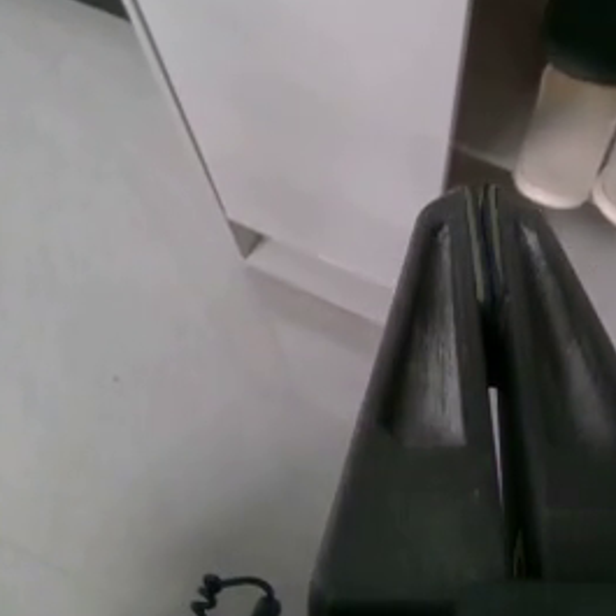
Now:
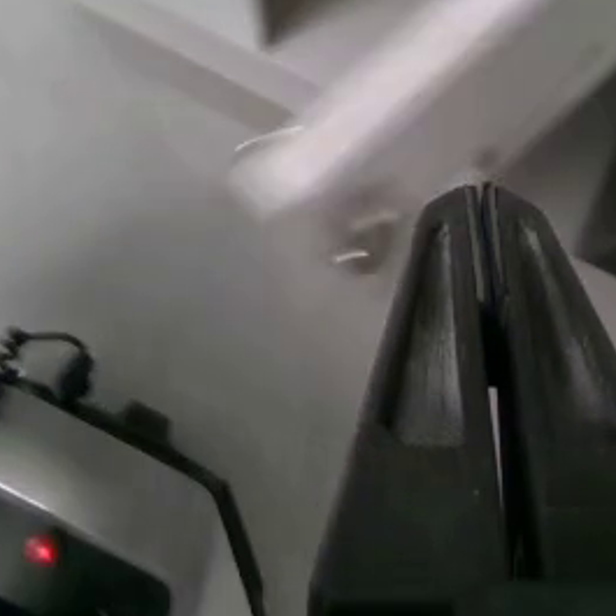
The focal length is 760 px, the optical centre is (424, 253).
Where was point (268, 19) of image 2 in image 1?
hidden
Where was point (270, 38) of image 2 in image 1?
hidden
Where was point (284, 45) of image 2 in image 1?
hidden
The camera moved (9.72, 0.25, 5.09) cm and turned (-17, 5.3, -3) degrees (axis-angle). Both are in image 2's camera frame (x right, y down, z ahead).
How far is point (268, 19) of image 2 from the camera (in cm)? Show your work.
Same point in image 1: hidden, so can't triangulate
Depth by eye ≈ 78.3 cm
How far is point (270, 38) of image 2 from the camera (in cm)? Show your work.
Same point in image 1: hidden, so can't triangulate
Depth by eye ≈ 80.0 cm
